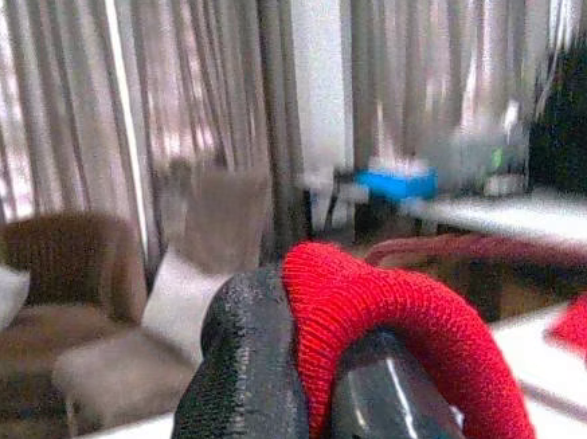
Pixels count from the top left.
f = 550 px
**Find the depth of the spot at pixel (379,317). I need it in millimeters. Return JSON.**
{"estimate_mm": 71}

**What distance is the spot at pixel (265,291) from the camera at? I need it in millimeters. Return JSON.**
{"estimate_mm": 78}

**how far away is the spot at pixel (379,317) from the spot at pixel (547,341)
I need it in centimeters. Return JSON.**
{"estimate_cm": 77.3}

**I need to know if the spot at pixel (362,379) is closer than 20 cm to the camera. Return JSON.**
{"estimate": true}

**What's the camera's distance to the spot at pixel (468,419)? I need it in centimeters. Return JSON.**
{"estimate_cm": 8.0}

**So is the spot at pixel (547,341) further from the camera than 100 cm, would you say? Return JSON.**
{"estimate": false}

